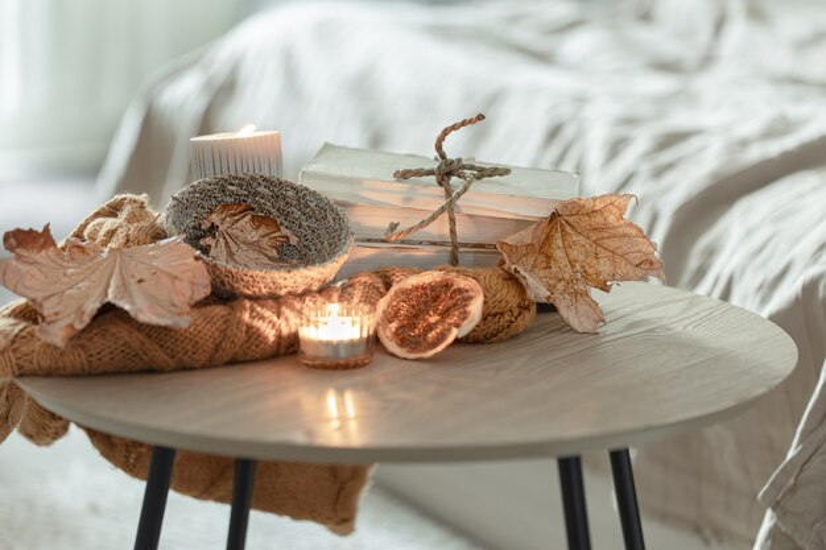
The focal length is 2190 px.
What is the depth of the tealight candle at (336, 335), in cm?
144.1
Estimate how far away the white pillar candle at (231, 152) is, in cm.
161.6
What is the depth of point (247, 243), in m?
1.545
